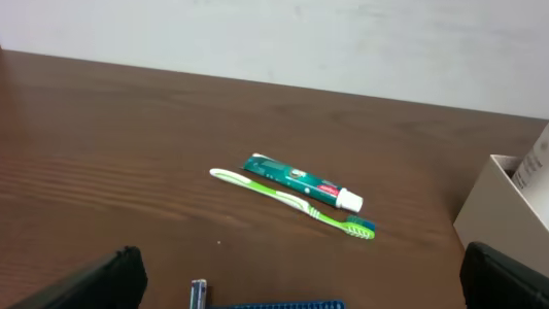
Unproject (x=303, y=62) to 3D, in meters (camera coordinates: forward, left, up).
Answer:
(0.586, -0.052, 0.163)

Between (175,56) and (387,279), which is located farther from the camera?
(175,56)

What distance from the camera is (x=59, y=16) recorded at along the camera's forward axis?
23.44 inches

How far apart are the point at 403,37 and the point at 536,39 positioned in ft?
0.714

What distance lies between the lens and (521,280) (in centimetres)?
6.9

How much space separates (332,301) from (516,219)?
155 mm

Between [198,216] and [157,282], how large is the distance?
75 millimetres

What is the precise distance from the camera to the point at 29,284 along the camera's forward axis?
10.29 inches

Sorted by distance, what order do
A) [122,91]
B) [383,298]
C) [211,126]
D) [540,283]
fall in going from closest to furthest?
[540,283] < [383,298] < [211,126] < [122,91]

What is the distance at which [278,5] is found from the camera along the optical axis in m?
0.539

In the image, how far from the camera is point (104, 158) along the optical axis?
39.4 cm

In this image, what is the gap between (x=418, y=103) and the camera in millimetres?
599

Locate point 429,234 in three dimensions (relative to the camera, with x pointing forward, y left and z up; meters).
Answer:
(0.332, -0.157, -0.081)

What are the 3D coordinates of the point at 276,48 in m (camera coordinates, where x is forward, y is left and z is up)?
(0.579, -0.004, 0.184)

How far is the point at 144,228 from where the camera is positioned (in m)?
0.314

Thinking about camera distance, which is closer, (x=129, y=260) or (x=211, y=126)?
(x=129, y=260)

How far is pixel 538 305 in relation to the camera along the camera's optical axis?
0.064 meters

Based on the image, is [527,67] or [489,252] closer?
[489,252]

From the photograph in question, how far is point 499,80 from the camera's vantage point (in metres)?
0.559

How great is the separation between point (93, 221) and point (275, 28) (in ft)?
1.323

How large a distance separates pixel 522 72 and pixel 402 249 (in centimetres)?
45.3

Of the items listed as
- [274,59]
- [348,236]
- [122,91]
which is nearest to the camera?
[348,236]

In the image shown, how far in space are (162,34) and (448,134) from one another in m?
0.510
